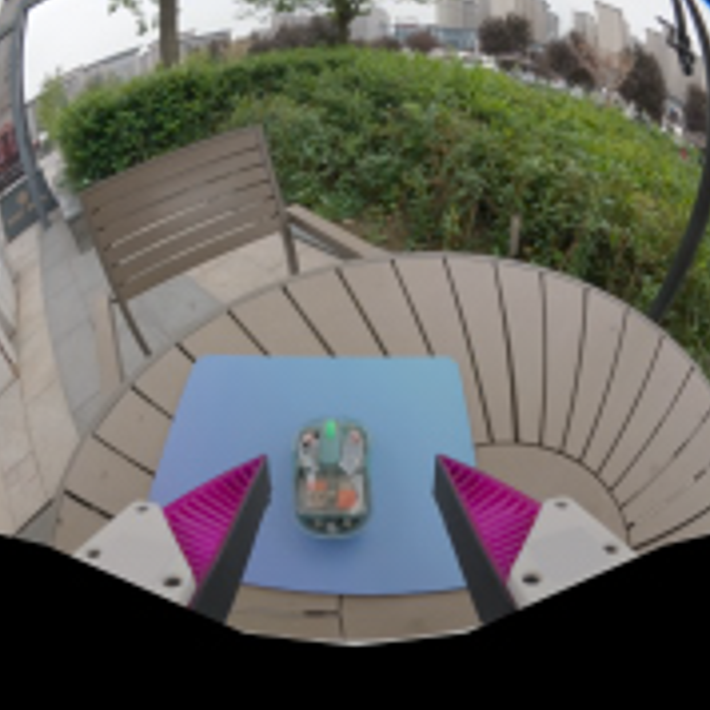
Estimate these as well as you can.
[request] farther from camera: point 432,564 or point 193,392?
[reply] Probably point 193,392.
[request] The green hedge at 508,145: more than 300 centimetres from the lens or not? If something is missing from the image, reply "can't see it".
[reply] No
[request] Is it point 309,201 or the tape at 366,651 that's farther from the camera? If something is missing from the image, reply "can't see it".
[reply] can't see it
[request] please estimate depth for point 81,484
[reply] I'd say 23.3 centimetres.
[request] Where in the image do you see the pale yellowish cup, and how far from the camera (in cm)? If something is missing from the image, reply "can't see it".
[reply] can't see it
